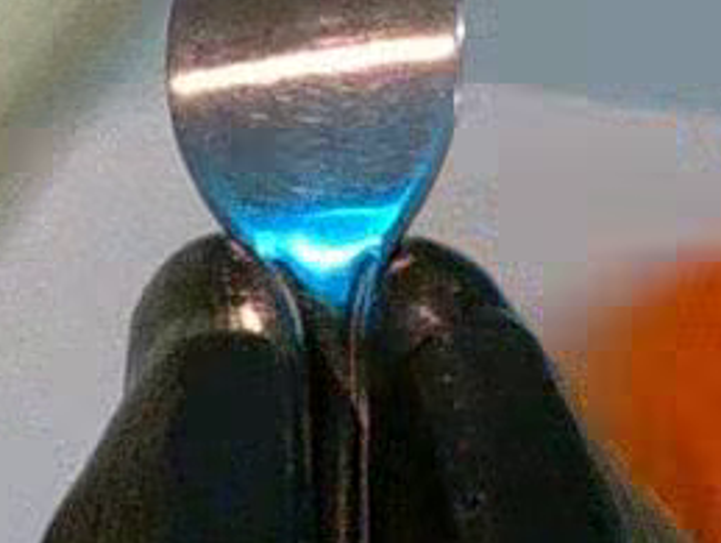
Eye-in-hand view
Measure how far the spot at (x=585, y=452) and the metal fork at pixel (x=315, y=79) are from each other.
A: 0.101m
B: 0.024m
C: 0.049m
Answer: C: 0.049m
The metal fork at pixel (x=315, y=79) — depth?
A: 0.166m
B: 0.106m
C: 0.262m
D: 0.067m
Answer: B: 0.106m
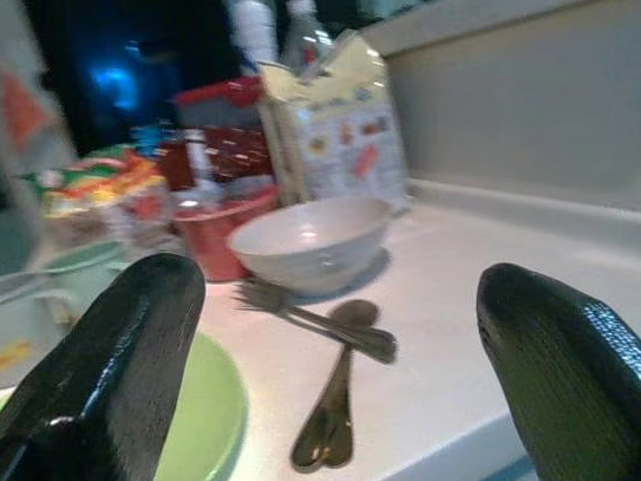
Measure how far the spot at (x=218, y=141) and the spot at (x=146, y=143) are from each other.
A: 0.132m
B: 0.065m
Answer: A: 0.132m
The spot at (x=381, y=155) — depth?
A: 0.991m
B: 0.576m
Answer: B: 0.576m
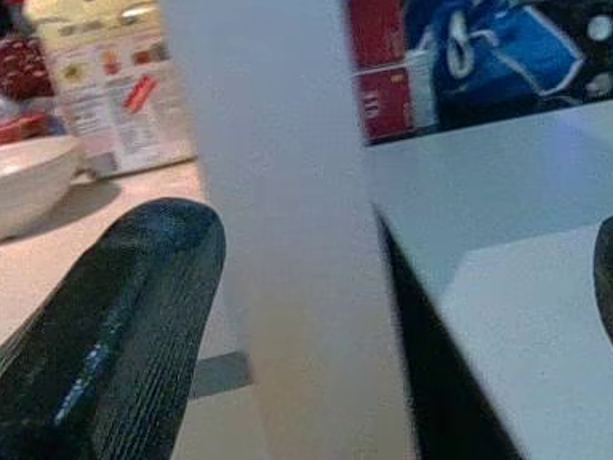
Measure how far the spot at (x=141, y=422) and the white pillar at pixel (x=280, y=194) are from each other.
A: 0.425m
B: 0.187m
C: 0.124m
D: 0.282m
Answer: D: 0.282m
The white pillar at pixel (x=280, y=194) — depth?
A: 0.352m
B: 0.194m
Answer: A: 0.352m
